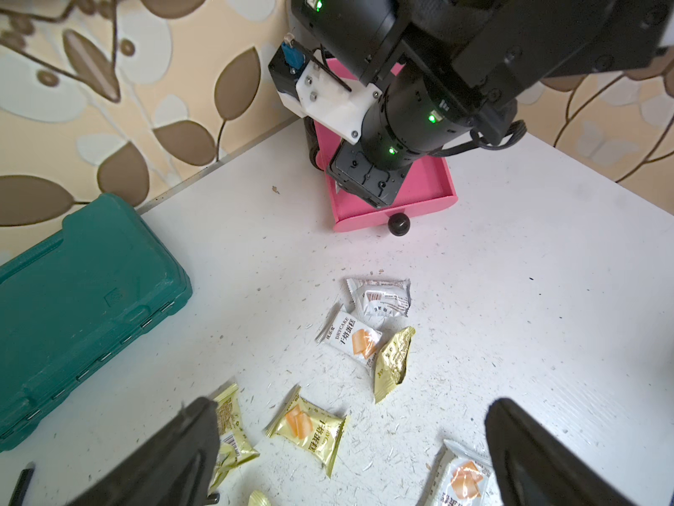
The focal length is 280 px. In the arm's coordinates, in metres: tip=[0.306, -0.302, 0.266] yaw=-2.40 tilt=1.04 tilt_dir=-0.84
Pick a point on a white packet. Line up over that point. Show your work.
White packet: pixel (461, 485)
Going straight down, the gripper lands at: (349, 434)
Error right in the image ≈ 0.113 m
Error up in the image ≈ -0.042 m
Image right, in the arm's axes = (cos(yaw), sin(yaw)) = (cos(-2.40), sin(-2.40)) = (-0.737, -0.675)
Image up, in the arm's axes = (-sin(yaw), cos(yaw)) = (0.675, -0.737)
Move = error right × image right + error up × image up = 0.113 × (-0.737, -0.675) + (-0.042) × (0.675, -0.737) = (-0.112, -0.045) m
Goal = tip + move = (0.306, -0.302) + (-0.112, -0.045) = (0.194, -0.347) m
Distance to move = √((-0.112)² + (-0.045)²) = 0.121 m
Already lined up (within 0.02 m)? 0.121 ≥ 0.02, so no
